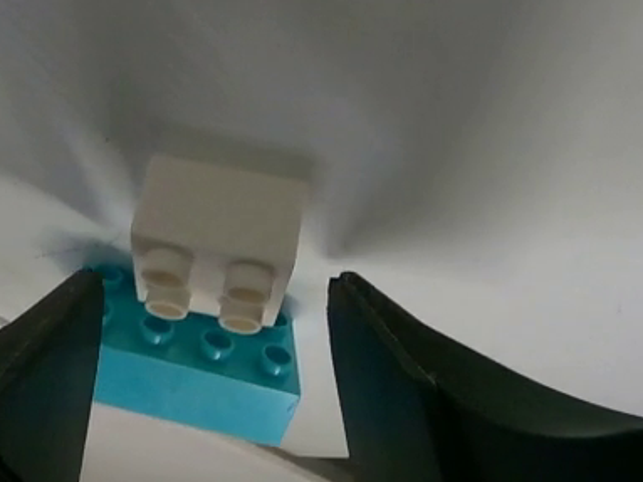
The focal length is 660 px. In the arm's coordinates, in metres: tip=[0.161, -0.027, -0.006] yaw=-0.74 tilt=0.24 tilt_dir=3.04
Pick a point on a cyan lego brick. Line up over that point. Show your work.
Cyan lego brick: at (188, 371)
Going straight down, the gripper lands at: (222, 236)
Offset right in the picture ≈ -0.004 m
Offset up in the picture ≈ -0.024 m
Picture right, in the arm's axes = (cos(yaw), sin(yaw)) = (cos(-0.74), sin(-0.74)) = (0.738, -0.674)
Picture up, in the arm's axes = (-sin(yaw), cos(yaw)) = (0.674, 0.738)
Move = offset right * picture right + offset up * picture up = -0.004 * (0.738, -0.674) + (-0.024) * (0.674, 0.738) = (-0.019, -0.015) m
Goal = tip + move = (0.161, -0.027) + (-0.019, -0.015) = (0.142, -0.042) m
Length of the move = sqrt((-0.019)^2 + (-0.015)^2) = 0.024 m
Lined up before moving (within 0.02 m)? 0.024 >= 0.02, so no
